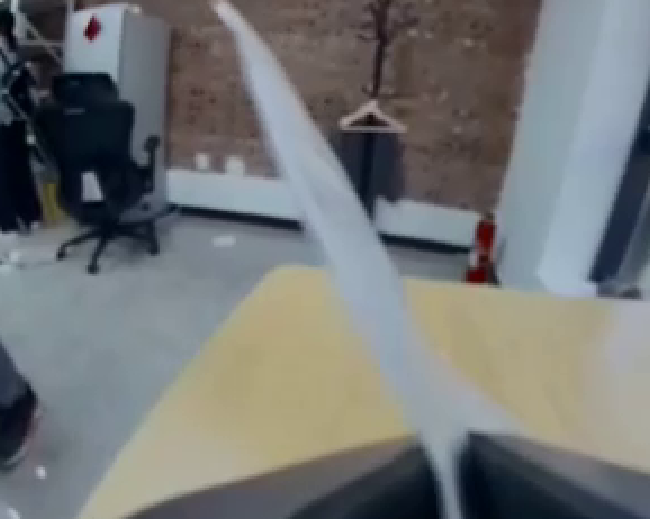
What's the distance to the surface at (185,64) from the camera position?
2.54 metres

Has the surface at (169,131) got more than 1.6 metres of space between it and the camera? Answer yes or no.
yes

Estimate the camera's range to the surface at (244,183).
2.74 metres

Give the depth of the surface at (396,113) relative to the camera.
2.21 metres

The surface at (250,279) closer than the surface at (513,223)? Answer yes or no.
no

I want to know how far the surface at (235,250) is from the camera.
2.35 metres

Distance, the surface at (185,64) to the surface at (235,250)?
1.53 metres

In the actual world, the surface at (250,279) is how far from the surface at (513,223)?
1.52 metres

